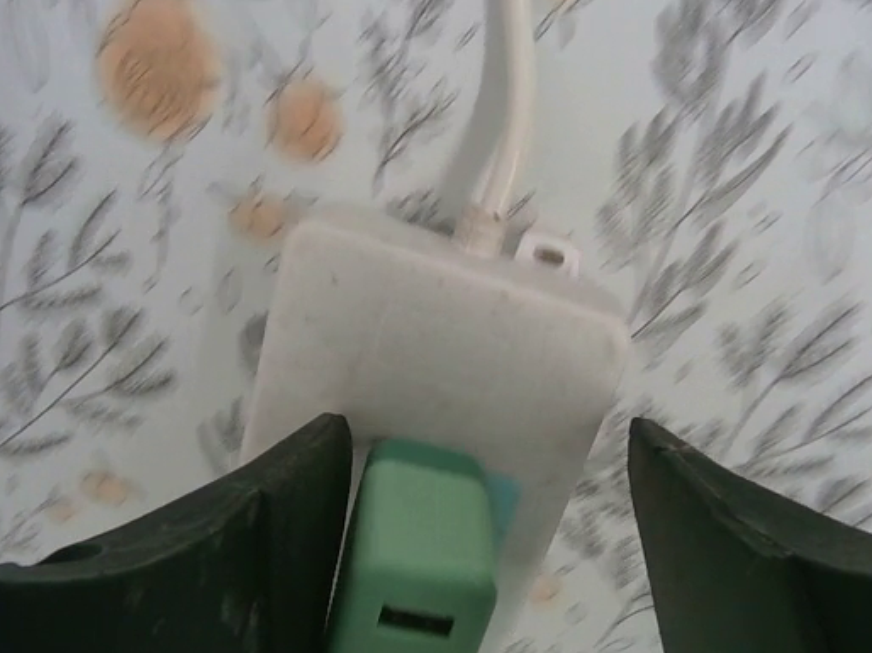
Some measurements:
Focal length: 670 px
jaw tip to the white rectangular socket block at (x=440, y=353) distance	2.1 centimetres
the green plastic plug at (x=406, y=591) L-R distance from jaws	left by 1.3 centimetres
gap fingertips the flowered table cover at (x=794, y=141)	9.8 centimetres
